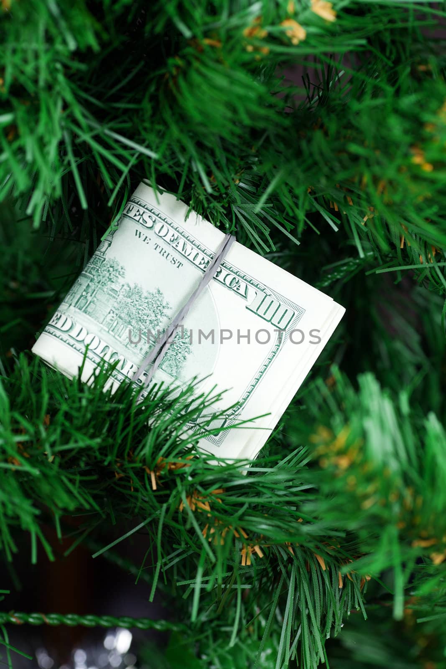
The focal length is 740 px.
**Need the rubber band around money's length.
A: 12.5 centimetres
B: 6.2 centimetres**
B

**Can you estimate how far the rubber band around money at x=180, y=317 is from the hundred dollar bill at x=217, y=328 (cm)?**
1.3 centimetres

